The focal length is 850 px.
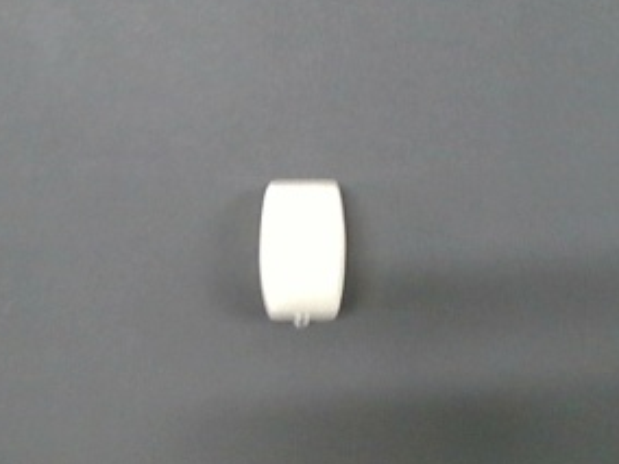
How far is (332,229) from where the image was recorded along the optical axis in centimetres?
37.9

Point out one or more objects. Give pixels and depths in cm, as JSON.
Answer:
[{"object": "bun", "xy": [306, 251], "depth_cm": 37.8}]

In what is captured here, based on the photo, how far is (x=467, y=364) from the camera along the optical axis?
414mm

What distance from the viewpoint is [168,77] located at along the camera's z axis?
390 millimetres

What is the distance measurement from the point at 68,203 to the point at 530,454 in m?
0.258

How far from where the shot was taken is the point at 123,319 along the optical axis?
1.336ft

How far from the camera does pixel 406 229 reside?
40.4 cm

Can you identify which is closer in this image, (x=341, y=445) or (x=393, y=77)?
(x=393, y=77)

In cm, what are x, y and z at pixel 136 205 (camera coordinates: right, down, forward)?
(-8.2, -1.2, 39.9)

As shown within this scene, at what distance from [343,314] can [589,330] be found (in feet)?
0.395

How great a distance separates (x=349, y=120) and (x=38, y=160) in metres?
0.147

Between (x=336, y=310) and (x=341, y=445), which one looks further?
(x=341, y=445)

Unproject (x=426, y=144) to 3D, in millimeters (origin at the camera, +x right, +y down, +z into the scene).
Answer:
(54, -41, 398)

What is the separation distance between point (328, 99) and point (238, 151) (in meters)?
0.048

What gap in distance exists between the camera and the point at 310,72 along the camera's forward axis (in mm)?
392

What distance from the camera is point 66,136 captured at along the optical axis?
39.3cm

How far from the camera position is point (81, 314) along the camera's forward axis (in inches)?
16.00
